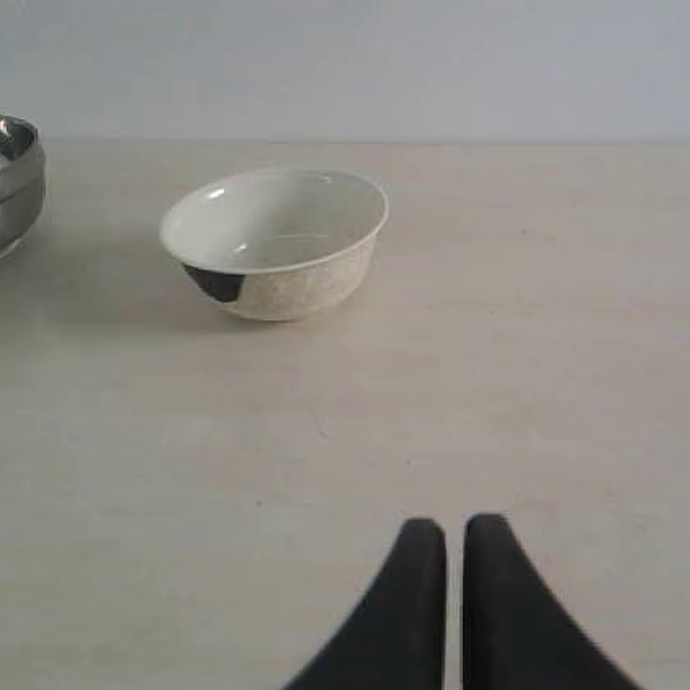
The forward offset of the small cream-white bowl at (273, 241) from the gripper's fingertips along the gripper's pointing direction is 39.7 centimetres.
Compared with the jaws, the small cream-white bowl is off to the left.
